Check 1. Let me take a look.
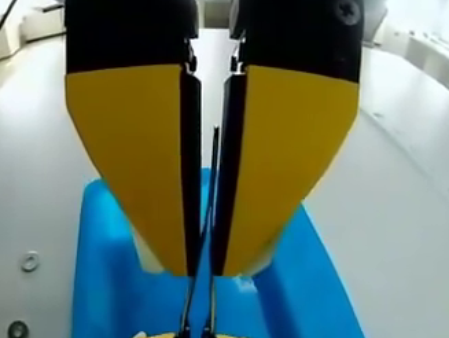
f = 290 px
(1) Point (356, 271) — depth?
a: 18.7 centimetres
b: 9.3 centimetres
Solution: a: 18.7 centimetres
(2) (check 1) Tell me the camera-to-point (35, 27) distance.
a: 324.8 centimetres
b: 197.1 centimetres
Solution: a: 324.8 centimetres
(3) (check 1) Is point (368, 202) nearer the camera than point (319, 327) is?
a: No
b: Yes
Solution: a: No
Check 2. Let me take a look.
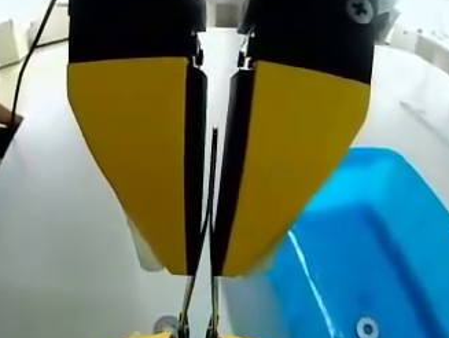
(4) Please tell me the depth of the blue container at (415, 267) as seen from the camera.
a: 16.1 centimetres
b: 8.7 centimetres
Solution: a: 16.1 centimetres
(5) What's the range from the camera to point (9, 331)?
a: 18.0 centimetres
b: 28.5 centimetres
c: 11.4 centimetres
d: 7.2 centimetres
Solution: c: 11.4 centimetres
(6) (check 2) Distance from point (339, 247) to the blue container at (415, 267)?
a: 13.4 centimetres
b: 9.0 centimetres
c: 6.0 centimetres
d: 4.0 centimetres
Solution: c: 6.0 centimetres
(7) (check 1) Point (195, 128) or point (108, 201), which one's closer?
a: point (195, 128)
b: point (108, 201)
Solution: a: point (195, 128)
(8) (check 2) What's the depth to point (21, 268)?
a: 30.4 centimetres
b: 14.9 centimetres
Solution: b: 14.9 centimetres
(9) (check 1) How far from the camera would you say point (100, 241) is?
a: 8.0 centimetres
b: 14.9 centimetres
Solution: b: 14.9 centimetres
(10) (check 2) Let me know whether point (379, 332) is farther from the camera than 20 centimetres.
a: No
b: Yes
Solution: a: No
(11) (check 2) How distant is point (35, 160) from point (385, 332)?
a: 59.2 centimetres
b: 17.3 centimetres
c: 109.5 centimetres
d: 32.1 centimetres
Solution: d: 32.1 centimetres
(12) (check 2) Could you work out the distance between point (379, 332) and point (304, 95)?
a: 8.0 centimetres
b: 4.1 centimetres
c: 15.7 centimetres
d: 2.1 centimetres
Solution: c: 15.7 centimetres
